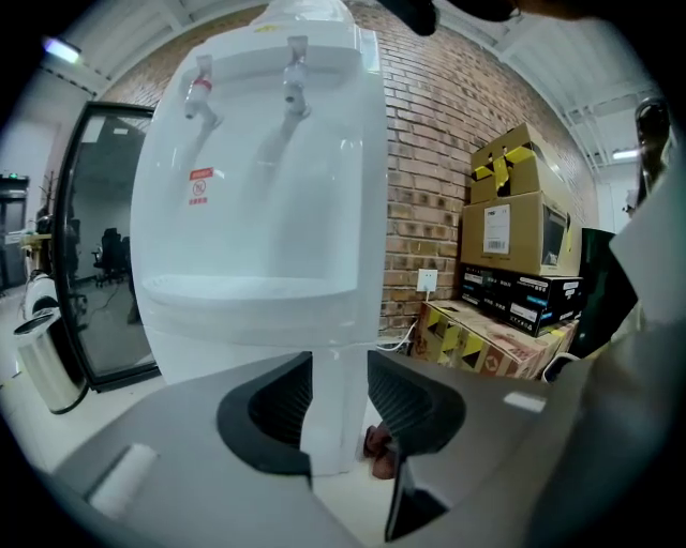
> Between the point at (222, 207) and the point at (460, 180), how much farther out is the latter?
15.3 inches
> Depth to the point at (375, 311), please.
5.8 inches
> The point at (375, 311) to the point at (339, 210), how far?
4.1 inches
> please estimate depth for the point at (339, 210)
6.0 inches
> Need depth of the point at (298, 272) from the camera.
6.3 inches
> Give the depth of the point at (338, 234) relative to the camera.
6.1 inches
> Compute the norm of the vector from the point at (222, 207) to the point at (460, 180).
31.4 inches
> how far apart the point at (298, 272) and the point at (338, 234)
2.2 inches
